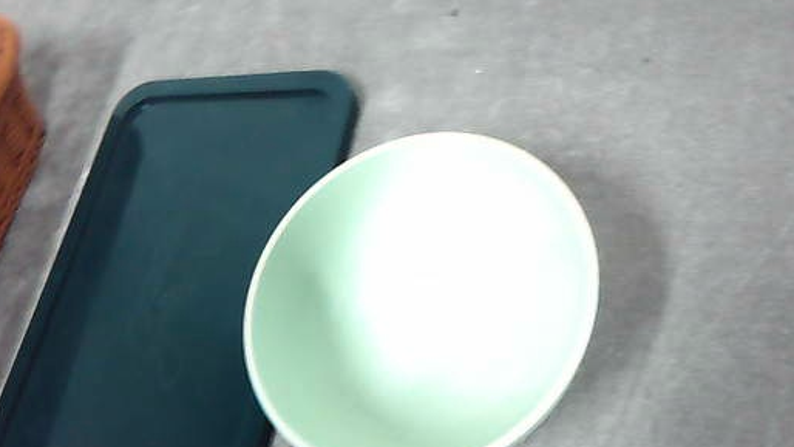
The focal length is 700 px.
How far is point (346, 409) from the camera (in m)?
0.290
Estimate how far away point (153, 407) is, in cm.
34.2
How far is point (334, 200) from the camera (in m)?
0.303
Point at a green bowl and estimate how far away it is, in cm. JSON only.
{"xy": [422, 305], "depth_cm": 31.8}
